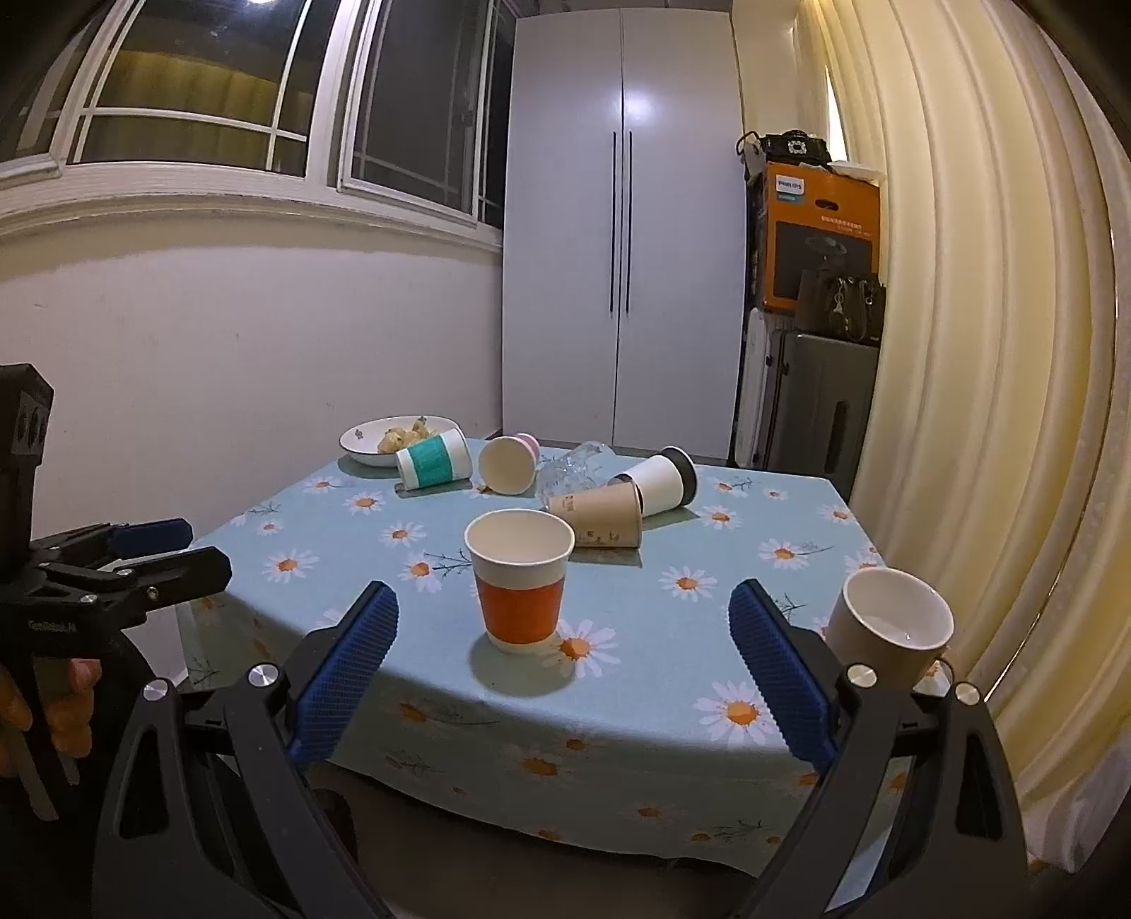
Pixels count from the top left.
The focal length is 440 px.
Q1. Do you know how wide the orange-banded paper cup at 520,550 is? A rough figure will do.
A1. I'd estimate 6 cm.

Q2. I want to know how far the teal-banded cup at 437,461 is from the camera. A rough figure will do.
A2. Looks like 55 cm.

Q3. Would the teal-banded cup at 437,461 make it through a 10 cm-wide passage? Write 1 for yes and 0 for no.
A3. 1

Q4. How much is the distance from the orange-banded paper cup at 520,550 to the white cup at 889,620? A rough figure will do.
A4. Straight line: 31 cm.

